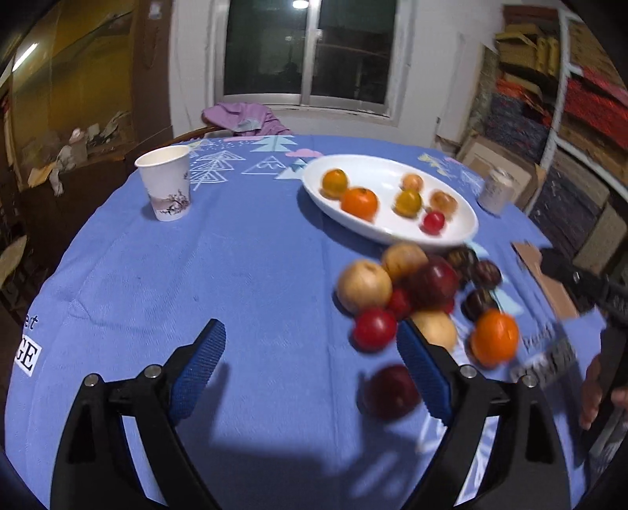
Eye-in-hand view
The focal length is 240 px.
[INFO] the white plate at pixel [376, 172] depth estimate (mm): 401
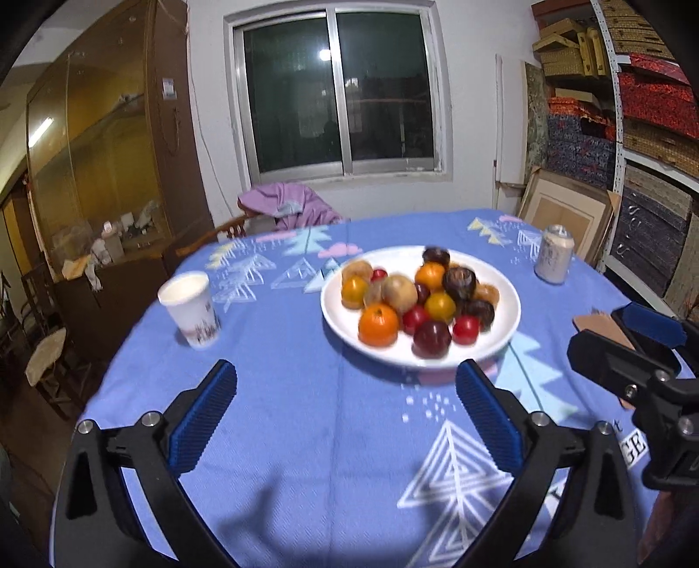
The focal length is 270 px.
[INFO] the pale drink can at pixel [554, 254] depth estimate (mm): 344
